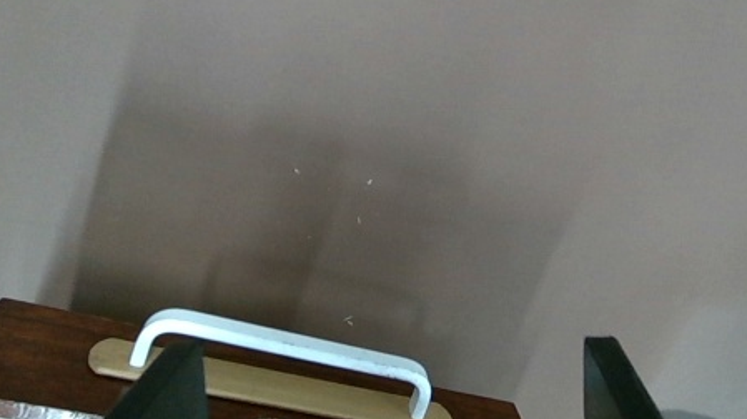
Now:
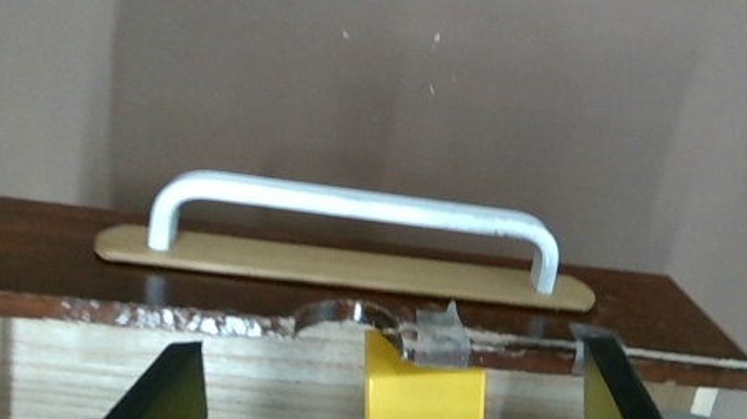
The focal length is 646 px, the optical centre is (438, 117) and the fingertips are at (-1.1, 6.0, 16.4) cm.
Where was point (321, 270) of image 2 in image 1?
[258, 391]
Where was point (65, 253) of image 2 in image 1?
[66, 365]
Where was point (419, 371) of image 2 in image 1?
out of view
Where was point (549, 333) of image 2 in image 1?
out of view
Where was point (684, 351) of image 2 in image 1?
out of view
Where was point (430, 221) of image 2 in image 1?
[341, 364]
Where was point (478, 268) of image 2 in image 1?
[372, 393]
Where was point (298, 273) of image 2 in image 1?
[241, 394]
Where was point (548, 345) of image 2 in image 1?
out of view
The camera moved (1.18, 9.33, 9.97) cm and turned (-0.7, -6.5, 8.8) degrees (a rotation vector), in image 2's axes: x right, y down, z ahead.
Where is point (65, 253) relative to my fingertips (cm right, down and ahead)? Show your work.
In image 1: (66, 365)
Lens distortion: small
With the camera's turn undone = (66, 365) rotated by (0.7, 6.5, -8.8) degrees = (198, 389)
Disparity in y = 389 − 253 = 136 px
Pixels from centre = 389 − 117 = 272 px
Depth = (focal length × move down − pixels from centre × move ahead) / disparity = (646 × 9.33 − 272 × 9.97) / 136 = (6027.18 − 2711.84) / 136 = 3315.34 / 136 = 24.4 cm
Right of the camera = (x − centre x) × depth / focal length = (65 − 438) × 24.4 / 646 = -14.1 cm
Down from the camera = (y − centre y) × depth / focal length = (253 − 117) × 24.4 / 646 = 5.1 cm
From the fingertips = (right, down, depth) − fingertips = (-14.1, 5.1, 24.4) − (-1.1, 6.0, 16.4) = (-13.0, -0.9, 8.0) cm
Is that point where the fingertips would close? no
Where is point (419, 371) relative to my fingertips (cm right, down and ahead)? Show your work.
In image 1: out of view, so can't triangulate
Estimated depth ≈ 25.2 cm
Right of the camera = (x − centre x) × depth / focal length = (419 − 438) × 25.2 / 646 = -0.7 cm
Down from the camera = (y − centre y) × depth / focal length = (371 − 117) × 25.2 / 646 = 9.9 cm
From the fingertips = (right, down, depth) − fingertips = (-0.7, 9.9, 25.2) − (-1.1, 6.0, 16.4) = (0.4, 3.9, 8.8) cm
Is that point where the fingertips would close? no
